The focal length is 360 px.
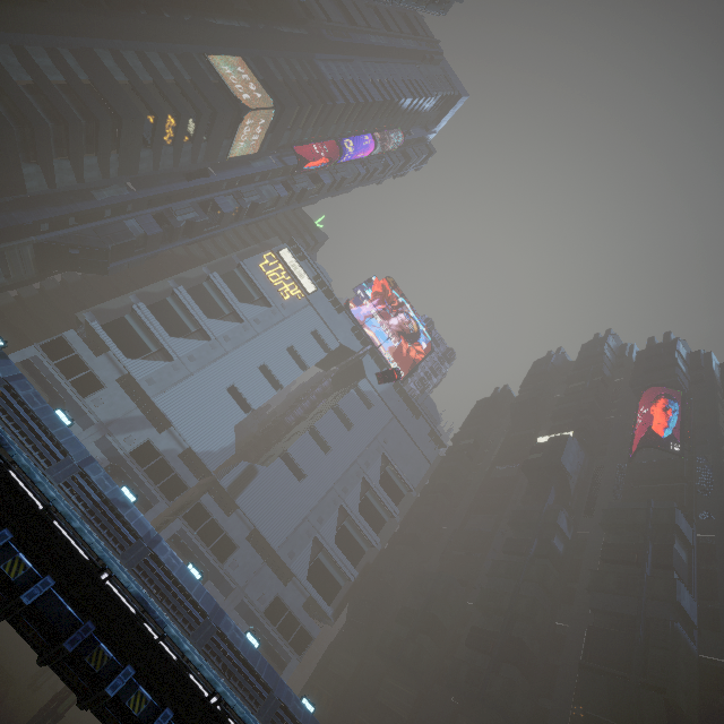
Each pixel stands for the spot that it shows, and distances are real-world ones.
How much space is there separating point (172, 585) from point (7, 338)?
52.4 m

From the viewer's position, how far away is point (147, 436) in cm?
4441

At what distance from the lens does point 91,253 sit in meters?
44.3

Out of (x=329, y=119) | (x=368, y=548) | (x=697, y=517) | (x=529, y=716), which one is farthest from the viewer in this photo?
(x=329, y=119)

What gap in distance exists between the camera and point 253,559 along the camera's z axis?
153 ft

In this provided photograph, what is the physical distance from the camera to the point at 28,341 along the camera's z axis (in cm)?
5353

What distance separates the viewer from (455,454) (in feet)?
249

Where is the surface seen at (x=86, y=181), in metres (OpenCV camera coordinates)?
(-31.98, -20.95, 42.03)

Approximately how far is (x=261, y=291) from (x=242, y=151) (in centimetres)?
2134

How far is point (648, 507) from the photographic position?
38.4 m

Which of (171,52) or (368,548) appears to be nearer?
(171,52)

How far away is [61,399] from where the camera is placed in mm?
40906

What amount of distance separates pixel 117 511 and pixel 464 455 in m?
64.8

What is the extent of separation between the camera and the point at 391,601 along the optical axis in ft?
181

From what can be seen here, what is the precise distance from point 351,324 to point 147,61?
45.1 metres

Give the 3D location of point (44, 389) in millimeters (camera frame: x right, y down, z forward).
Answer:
(-35391, 3091, 40375)

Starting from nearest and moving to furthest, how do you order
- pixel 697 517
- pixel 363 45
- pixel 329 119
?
pixel 697 517
pixel 329 119
pixel 363 45

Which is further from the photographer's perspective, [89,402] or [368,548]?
[368,548]

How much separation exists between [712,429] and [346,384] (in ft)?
179

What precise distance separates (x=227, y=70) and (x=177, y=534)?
60.6 meters

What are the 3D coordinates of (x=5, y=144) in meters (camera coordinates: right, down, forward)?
(-32.14, -19.61, 32.59)

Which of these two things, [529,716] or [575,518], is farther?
[575,518]

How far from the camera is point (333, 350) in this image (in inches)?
2554
